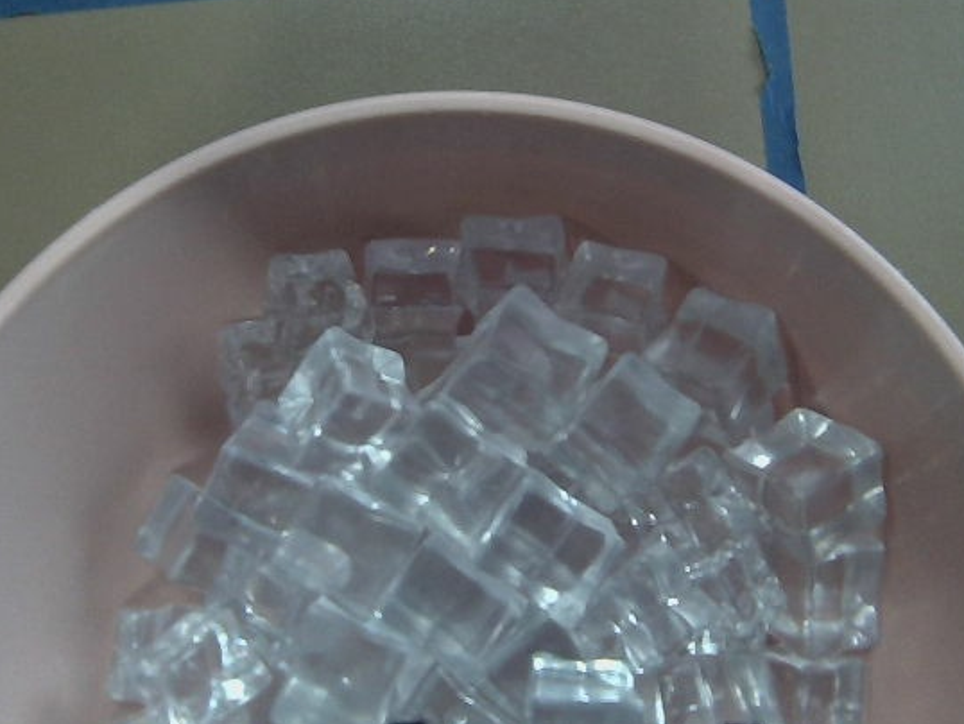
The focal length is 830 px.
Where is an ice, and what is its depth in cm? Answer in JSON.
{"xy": [613, 284], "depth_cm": 17.5}
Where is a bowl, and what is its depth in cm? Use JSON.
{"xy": [76, 395], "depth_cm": 16.1}
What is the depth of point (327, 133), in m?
0.14
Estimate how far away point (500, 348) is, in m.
0.17
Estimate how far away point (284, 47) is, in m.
0.24
